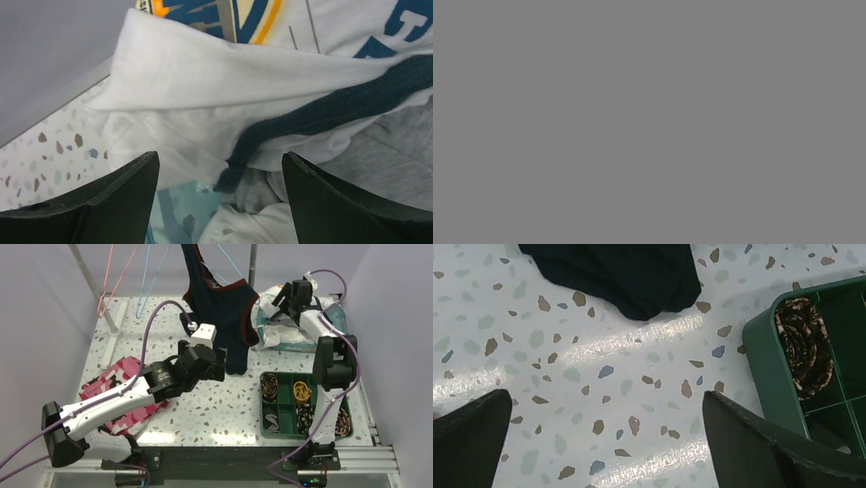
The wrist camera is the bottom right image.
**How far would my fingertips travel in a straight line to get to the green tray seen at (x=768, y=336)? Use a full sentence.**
The straight-line distance between the gripper tips and the green tray seen at (x=768, y=336) is 23.4 centimetres.

